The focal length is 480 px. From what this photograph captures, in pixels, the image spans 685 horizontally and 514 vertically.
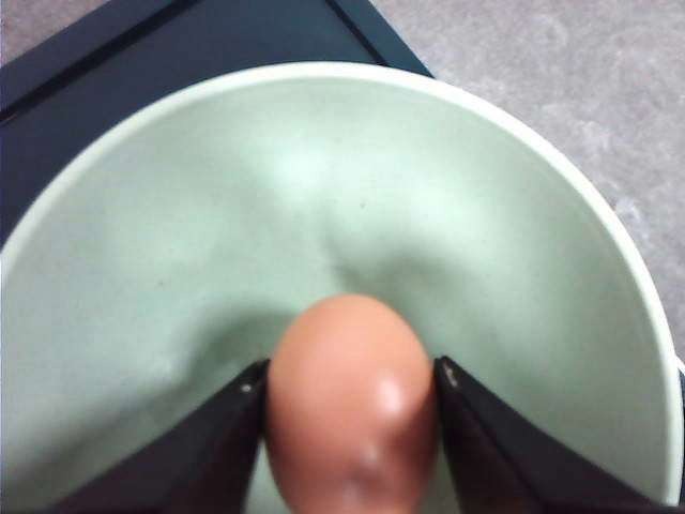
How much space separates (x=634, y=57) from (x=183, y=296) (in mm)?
180

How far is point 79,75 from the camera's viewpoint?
156 millimetres

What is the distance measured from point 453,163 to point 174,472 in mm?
84

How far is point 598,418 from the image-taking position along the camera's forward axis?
0.107m

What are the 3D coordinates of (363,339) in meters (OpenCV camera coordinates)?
(0.002, 0.018, 0.106)

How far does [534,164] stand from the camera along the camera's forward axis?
0.342 feet

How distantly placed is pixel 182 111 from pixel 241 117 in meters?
0.012

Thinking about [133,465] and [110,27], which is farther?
[110,27]

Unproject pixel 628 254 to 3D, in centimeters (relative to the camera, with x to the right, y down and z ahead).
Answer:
(5.6, 0.0, 10.1)

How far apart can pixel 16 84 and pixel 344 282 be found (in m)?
0.118

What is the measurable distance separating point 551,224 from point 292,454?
75 millimetres

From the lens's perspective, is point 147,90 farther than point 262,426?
Yes

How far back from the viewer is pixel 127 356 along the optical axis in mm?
117

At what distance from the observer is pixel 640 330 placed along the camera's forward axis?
0.101 metres

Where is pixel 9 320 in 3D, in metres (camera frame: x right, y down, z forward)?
(-0.065, 0.012, 0.091)

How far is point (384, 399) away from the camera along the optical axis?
3.93 inches

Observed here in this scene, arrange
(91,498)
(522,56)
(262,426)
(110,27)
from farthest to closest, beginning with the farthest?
(522,56) > (110,27) > (262,426) > (91,498)

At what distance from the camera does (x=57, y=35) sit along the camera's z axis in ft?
0.505

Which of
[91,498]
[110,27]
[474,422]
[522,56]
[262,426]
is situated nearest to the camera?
[91,498]

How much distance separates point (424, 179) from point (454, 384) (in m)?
0.049

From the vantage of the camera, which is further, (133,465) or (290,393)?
(290,393)

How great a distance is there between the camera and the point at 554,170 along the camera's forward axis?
10.3 centimetres

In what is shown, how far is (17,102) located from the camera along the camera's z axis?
15.0cm
